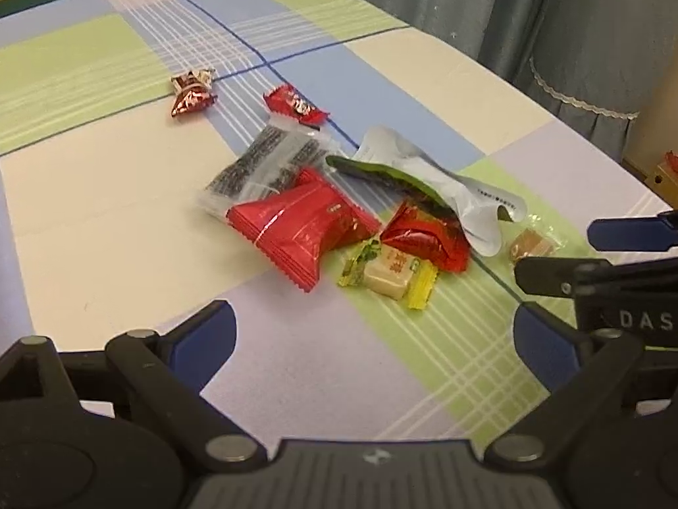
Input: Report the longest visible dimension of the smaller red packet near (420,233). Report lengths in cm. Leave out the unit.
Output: 4.5
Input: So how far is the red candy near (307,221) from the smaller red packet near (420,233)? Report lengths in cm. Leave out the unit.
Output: 6.0
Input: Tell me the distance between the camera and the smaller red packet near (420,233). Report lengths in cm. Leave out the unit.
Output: 24.9
